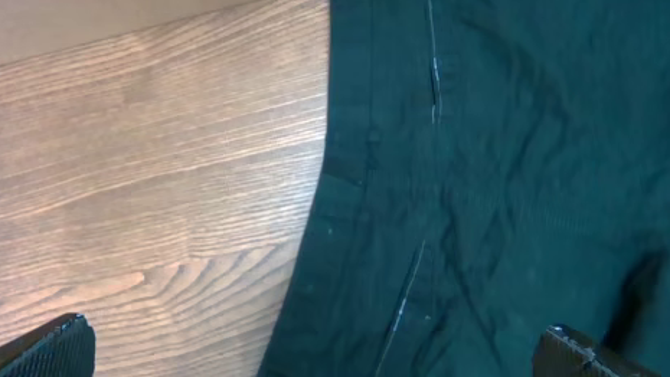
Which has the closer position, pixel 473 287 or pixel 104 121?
pixel 473 287

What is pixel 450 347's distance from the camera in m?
0.407

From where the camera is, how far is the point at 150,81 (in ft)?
1.570

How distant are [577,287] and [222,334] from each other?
0.313 metres

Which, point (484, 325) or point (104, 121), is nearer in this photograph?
point (484, 325)

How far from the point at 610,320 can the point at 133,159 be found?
459 mm

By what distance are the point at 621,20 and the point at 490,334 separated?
1.027 ft

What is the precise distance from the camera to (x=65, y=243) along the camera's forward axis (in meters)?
0.453

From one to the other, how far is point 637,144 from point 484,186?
135mm

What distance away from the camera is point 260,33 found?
47.8 centimetres

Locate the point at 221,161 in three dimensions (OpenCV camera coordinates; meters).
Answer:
(-0.112, -0.026, 0.456)

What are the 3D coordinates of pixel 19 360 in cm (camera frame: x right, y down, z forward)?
(-4.9, 2.7, 7.1)

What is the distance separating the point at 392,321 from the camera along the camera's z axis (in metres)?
0.414

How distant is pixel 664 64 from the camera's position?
42.4cm

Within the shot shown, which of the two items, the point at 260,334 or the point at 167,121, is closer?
the point at 260,334

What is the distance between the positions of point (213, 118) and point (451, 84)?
0.235 metres

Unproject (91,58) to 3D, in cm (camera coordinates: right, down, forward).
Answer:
(-26.3, -14.1, 48.9)

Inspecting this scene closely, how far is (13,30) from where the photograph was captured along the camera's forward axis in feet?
1.435

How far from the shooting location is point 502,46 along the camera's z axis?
0.446m

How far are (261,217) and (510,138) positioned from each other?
242 millimetres

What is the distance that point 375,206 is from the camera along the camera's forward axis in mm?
434
